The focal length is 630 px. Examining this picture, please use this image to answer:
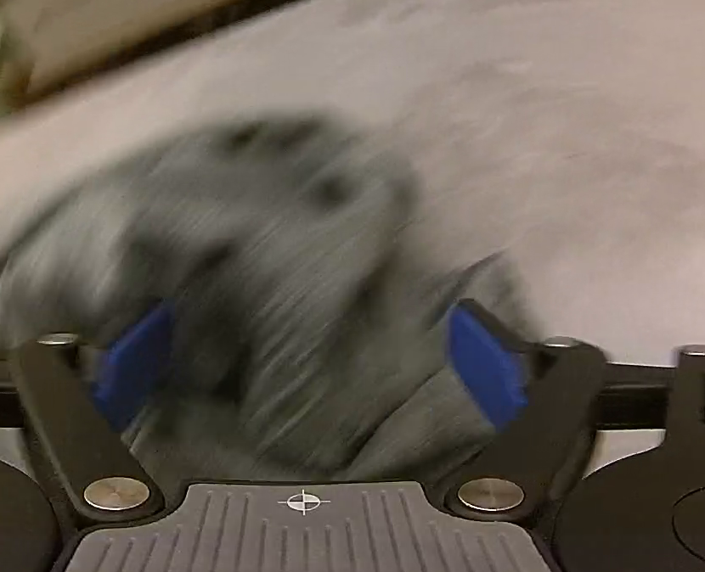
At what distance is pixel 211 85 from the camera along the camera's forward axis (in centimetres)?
43.6

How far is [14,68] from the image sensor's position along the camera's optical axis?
1.697 m

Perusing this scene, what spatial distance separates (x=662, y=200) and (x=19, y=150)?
520 millimetres

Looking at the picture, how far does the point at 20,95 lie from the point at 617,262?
1976 millimetres

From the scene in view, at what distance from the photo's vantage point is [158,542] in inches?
2.27

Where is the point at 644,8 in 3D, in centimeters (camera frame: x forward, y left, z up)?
(30.5, -16.6, 14.7)

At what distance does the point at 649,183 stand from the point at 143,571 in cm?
24.5

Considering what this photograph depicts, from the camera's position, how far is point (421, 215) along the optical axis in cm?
28.3

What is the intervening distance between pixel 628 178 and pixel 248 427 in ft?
0.595

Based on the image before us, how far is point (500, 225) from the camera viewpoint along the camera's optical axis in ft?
0.859

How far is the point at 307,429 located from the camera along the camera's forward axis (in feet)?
0.575

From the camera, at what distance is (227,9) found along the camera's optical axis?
4.568ft

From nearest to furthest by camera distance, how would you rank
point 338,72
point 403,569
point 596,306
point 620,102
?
point 403,569 < point 596,306 < point 620,102 < point 338,72

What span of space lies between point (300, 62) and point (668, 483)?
39.1 centimetres

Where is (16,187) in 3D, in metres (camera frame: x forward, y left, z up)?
(0.468, 0.274, 0.074)

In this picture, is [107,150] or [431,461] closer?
[431,461]

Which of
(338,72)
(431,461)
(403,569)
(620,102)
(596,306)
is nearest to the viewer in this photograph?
(403,569)

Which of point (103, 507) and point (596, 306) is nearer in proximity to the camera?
point (103, 507)

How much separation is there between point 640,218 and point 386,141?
14.0 centimetres

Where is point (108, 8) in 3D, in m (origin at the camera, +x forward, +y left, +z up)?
(1.370, 0.596, 0.666)

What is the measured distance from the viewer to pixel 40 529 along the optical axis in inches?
2.19

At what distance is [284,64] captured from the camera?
1.359 feet

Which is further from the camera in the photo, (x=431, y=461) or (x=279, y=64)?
(x=279, y=64)
